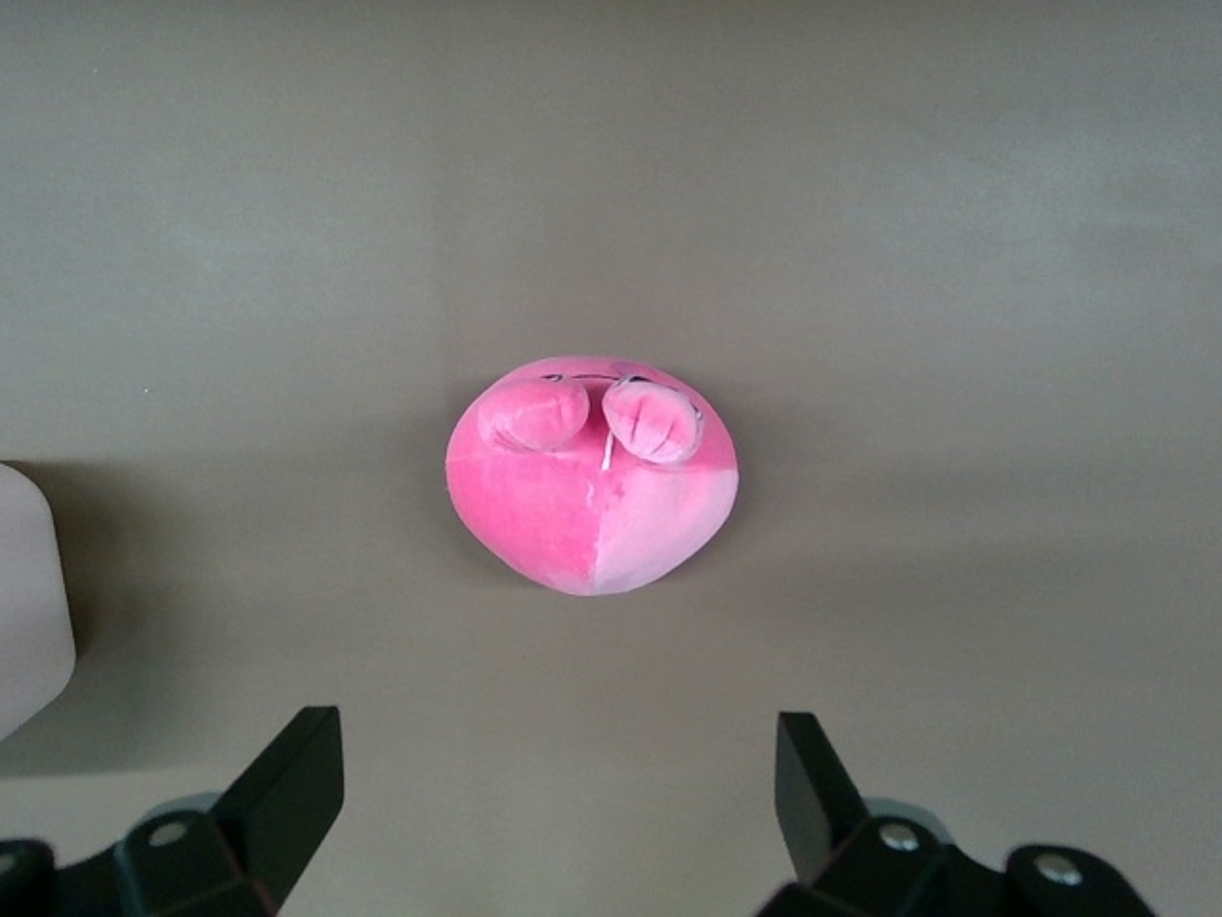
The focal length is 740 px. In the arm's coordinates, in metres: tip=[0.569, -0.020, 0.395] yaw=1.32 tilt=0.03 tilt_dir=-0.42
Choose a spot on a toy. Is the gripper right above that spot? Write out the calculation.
Toy: at (592, 467)
Where the gripper would land: (594, 504)
Error right in the picture ≈ 0.000 m
Error up in the picture ≈ 0.021 m
Picture right, in the arm's axes = (cos(yaw), sin(yaw)) = (cos(1.32), sin(1.32)) = (0.248, 0.969)
Picture up, in the arm's axes = (-sin(yaw), cos(yaw)) = (-0.969, 0.248)
Move = error right × picture right + error up × picture up = 0.000 × (0.248, 0.969) + 0.021 × (-0.969, 0.248) = (-0.020, 0.005) m
Target = tip + move = (0.569, -0.020) + (-0.020, 0.005) = (0.549, -0.015) m
Length of the move = √((-0.020)² + 0.005²) = 0.021 m
Lined up (within 0.02 m)? 0.021 ≥ 0.02, so no
